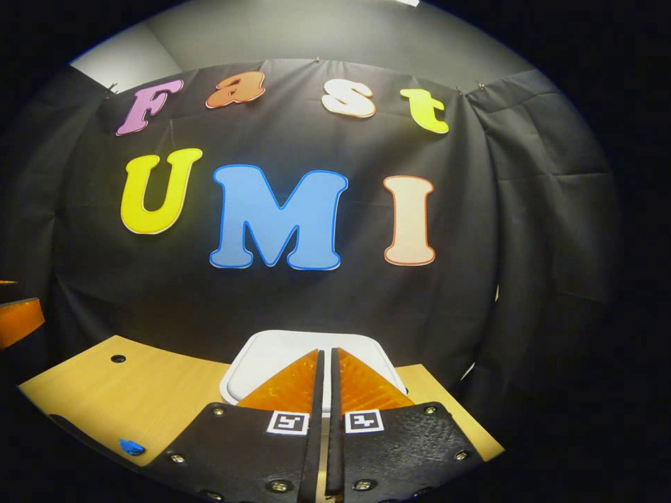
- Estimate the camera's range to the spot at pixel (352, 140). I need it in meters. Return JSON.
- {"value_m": 0.638}
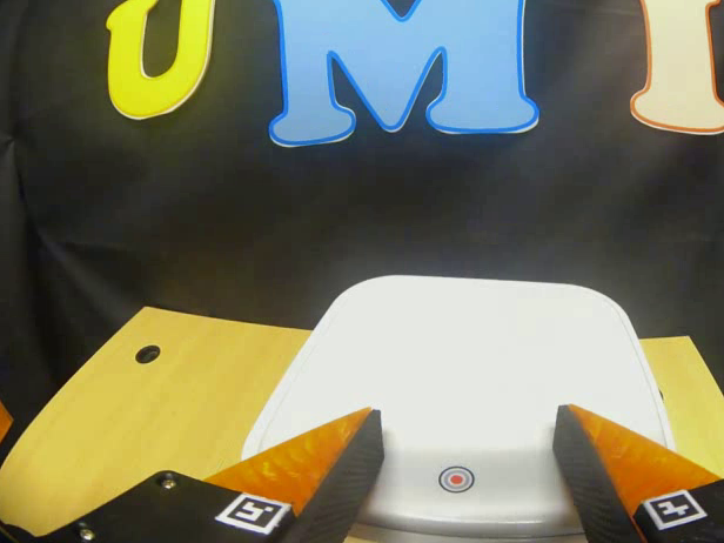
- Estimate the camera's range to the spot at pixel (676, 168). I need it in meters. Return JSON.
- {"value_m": 0.383}
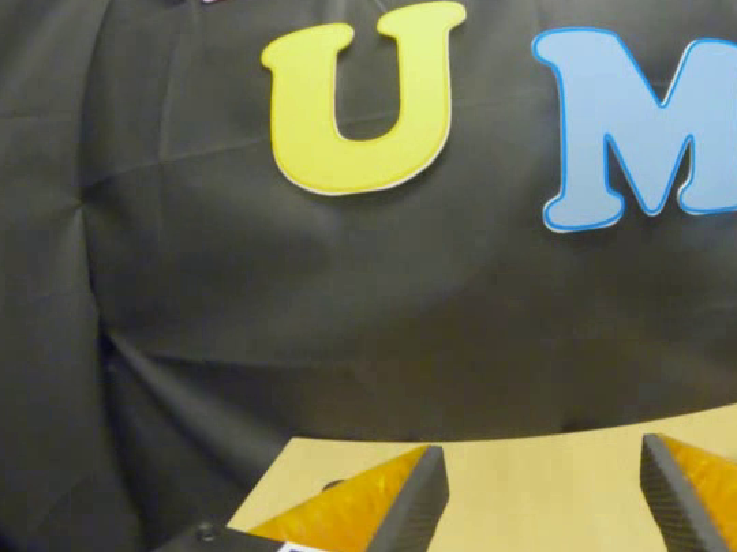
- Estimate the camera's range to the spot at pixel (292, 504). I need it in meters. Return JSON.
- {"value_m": 0.556}
